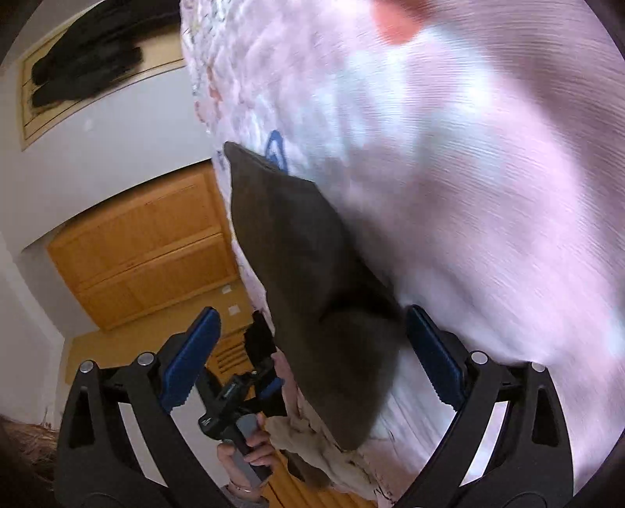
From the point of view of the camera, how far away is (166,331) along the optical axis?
5.674 ft

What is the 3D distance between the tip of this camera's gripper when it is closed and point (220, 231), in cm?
190.5

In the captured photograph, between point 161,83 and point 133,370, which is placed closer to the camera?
point 133,370

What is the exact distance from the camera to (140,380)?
6.5cm

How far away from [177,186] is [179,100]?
693 millimetres

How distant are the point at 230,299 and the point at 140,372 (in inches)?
82.91

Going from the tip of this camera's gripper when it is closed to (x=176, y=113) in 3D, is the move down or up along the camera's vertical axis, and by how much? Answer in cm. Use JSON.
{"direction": "up", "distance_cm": 104.7}

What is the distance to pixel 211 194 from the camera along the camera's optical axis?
1700 mm

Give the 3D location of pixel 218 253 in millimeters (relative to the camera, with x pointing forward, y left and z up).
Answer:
(1953, 807, -69)

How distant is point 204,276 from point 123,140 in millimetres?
1384

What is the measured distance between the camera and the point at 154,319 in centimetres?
182.7

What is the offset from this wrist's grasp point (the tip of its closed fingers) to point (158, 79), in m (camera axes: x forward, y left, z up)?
(1.094, 1.177, 1.294)

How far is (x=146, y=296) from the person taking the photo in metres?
1.75

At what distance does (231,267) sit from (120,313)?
4.005 ft

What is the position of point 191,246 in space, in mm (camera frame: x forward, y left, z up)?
(1800, 997, -8)

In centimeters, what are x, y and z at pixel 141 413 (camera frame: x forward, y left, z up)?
(5.0, 5.7, -5.6)

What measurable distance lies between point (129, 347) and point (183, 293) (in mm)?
780

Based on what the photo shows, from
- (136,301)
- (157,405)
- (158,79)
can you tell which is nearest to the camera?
(157,405)

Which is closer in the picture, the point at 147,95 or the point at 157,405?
the point at 157,405

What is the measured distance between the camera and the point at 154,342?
5.360 feet

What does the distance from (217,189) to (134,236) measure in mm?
783

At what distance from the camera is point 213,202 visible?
68.42 inches

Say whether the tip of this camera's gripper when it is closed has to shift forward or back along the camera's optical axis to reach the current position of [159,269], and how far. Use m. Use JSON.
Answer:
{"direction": "forward", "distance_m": 1.598}

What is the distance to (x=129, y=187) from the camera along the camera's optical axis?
4.912ft

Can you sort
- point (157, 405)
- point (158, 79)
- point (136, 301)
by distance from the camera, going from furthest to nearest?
1. point (136, 301)
2. point (158, 79)
3. point (157, 405)

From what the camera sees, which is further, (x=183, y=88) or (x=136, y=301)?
(x=136, y=301)

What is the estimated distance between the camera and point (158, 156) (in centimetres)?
151.8
